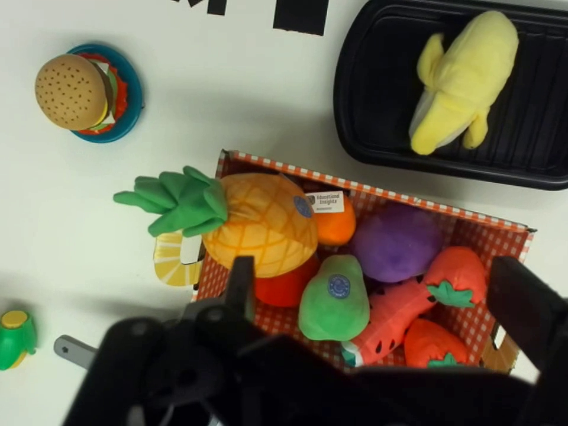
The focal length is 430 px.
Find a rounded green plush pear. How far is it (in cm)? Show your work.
Pixel: (335, 299)
Endpoints: (333, 255), (333, 340)
Span in pixels = 340 − 255 = 85 px
Actual span ≈ 7.6 cm
Distance = focal length × actual span / span in pixels = 430 × 7.6 / 85 = 38.4 cm
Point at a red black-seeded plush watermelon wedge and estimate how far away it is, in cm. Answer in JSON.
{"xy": [393, 316], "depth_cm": 41.0}
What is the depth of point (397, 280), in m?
0.41
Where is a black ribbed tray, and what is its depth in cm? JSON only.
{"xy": [562, 106], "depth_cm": 41.3}
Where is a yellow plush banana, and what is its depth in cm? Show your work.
Pixel: (474, 68)
Endpoints: (416, 65), (497, 98)
Span in pixels = √((497 − 416)² + (98 − 65)²) = 87 px
Actual span ≈ 7.5 cm
Distance = focal length × actual span / span in pixels = 430 × 7.5 / 87 = 37.1 cm
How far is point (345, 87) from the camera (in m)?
0.41
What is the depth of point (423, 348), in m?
0.40
